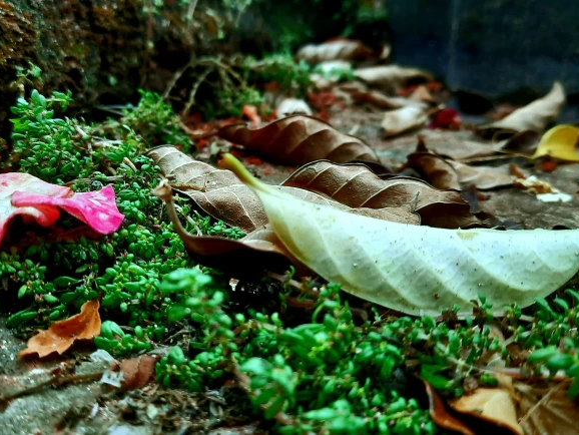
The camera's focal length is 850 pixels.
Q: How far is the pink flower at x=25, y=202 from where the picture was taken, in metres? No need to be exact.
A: About 0.21 m from the camera.
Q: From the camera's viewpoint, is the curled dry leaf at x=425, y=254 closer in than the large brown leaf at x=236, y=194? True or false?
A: true
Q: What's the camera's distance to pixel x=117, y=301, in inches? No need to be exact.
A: Looks like 8 in.
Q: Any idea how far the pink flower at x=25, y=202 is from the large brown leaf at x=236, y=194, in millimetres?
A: That's roughly 63 mm.
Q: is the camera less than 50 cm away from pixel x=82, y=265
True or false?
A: true
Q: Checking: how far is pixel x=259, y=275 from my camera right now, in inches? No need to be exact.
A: I'd estimate 8 in.
